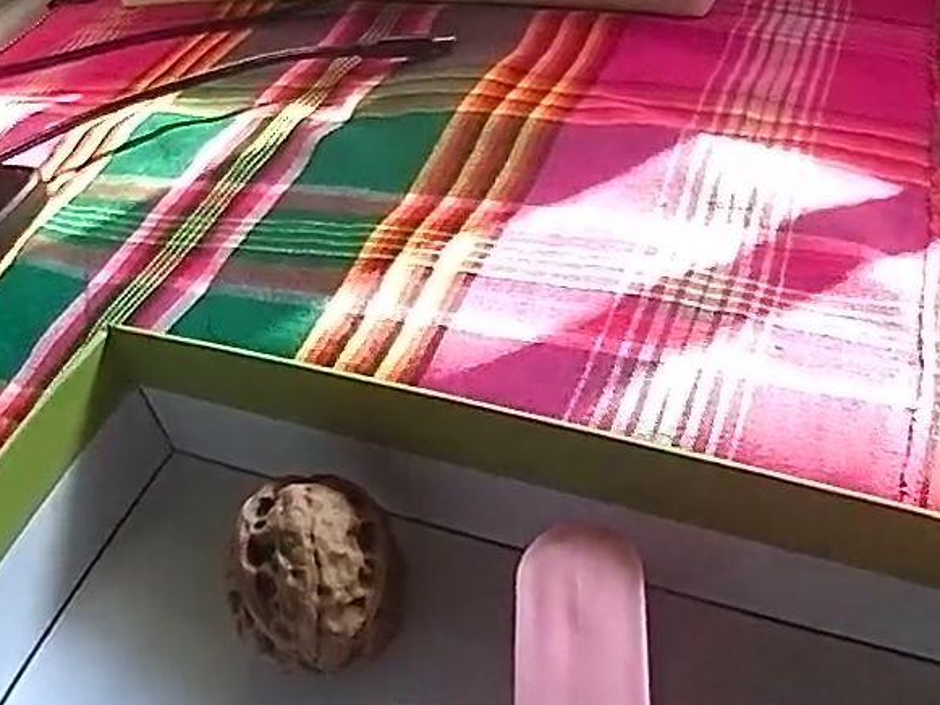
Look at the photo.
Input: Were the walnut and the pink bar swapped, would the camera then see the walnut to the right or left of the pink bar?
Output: right
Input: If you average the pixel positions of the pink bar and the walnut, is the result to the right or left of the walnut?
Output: right
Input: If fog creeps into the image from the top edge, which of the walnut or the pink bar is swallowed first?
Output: the walnut
